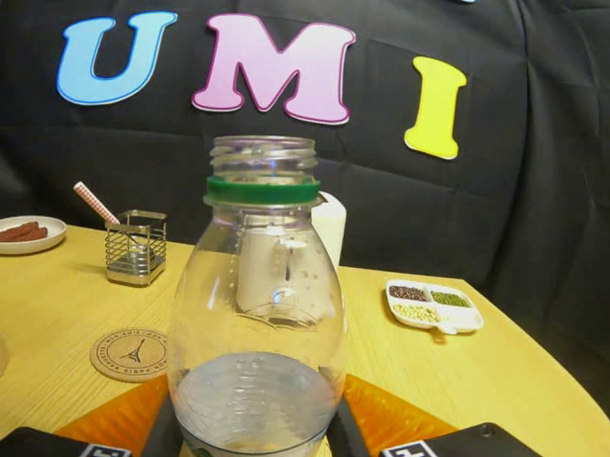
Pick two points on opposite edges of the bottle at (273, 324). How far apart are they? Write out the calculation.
Real size ≈ 5.3 cm
Opposite edges: (172, 324), (345, 324)
Size in the image = 345 − 172 = 173 px
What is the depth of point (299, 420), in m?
0.089
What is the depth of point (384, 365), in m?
0.308
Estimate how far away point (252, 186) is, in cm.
8.4
